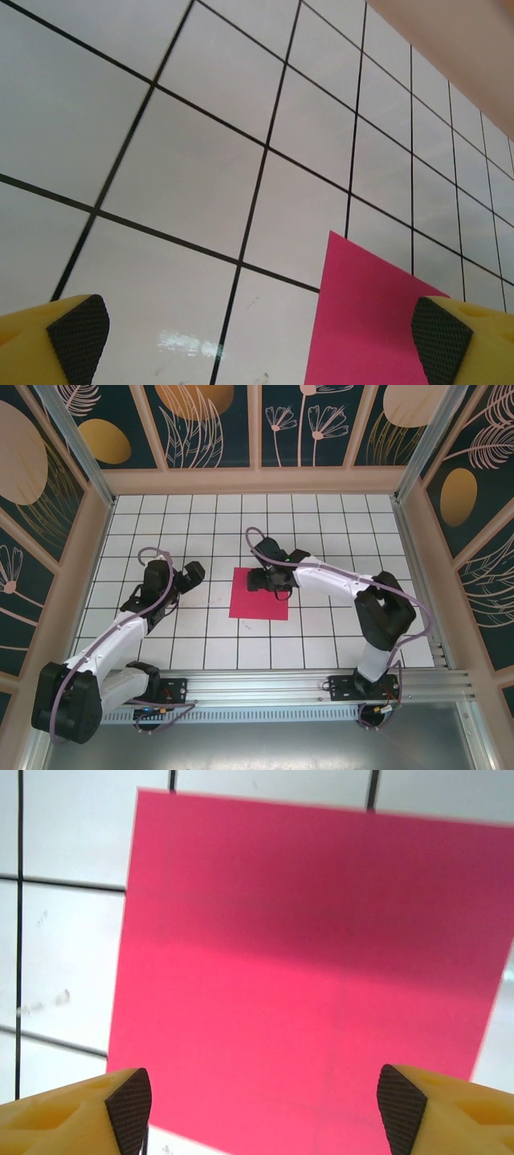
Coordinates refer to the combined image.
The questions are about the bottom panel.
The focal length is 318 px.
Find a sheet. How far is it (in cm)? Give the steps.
Pixel: (313, 971)
Edge pixels: (117, 964), (493, 1004)
Apparent size = √((493 - 117)² + (1004 - 964)²) = 378 px
True size ≈ 19.1 cm
Distance from the camera = focal length · true size / apparent size = 318 · 19.1 / 378 = 16.1 cm
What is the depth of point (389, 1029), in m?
0.15
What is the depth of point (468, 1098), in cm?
7.0
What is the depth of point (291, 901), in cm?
15.5
